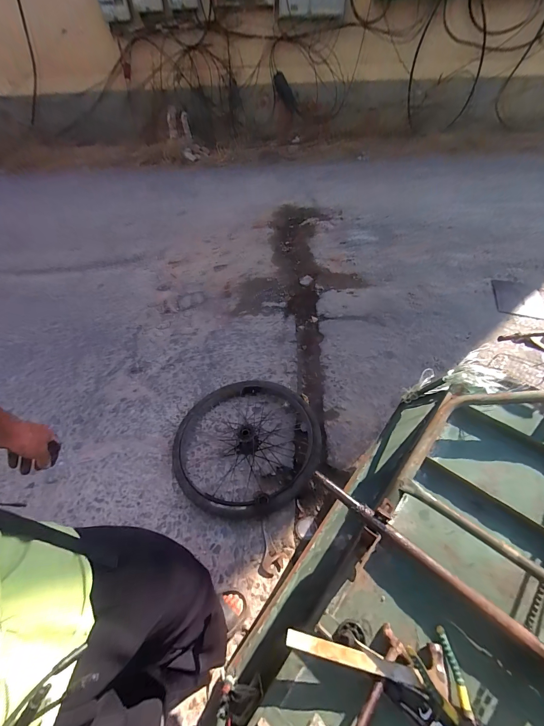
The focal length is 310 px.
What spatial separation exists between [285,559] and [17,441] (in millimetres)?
953

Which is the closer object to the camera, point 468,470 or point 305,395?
point 468,470

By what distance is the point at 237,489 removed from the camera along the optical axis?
1274 millimetres

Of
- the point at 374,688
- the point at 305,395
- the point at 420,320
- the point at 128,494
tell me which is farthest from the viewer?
the point at 420,320

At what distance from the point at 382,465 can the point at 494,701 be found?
1.949 feet

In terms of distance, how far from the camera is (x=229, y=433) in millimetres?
1446

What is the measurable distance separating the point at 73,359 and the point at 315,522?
1.625 metres

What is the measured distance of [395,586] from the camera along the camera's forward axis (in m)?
0.741

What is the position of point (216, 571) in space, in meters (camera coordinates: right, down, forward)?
(-0.196, 0.741, 1.096)

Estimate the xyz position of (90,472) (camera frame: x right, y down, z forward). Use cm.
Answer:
(-79.9, 48.2, 136.3)

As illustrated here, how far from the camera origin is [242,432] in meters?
1.341

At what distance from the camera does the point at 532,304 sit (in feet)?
6.694

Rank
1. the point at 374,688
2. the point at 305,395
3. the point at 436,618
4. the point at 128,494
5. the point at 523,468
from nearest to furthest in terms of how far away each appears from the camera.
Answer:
the point at 374,688
the point at 436,618
the point at 523,468
the point at 128,494
the point at 305,395

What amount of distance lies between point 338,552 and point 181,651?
0.514 metres

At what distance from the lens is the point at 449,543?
0.741 metres

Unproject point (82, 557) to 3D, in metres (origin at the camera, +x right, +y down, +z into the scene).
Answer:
(-0.288, 0.296, 0.472)

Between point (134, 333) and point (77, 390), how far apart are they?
47.0cm

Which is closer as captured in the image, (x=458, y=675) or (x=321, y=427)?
(x=458, y=675)

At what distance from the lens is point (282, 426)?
56.92 inches

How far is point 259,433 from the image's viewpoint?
4.741 feet

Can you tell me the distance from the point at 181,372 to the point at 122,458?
530 mm

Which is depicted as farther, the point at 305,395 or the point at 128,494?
the point at 305,395

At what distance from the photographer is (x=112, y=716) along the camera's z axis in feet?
1.784
